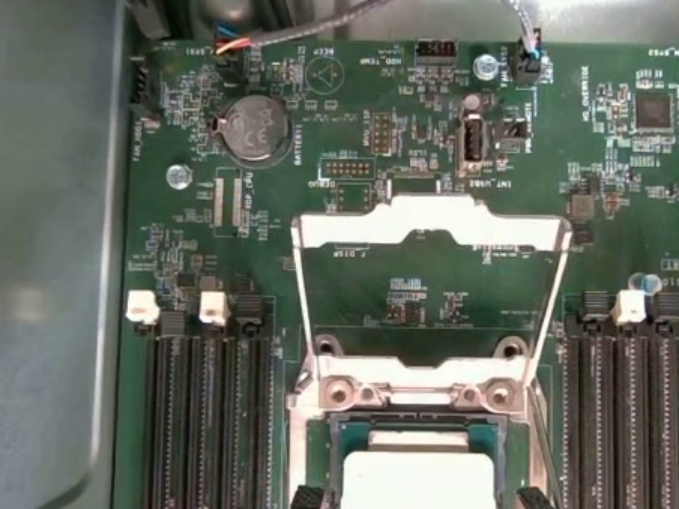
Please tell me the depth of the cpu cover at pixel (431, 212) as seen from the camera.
about 12.8 cm
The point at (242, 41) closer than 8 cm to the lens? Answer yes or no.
no
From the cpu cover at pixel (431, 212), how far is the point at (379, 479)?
about 8.2 cm
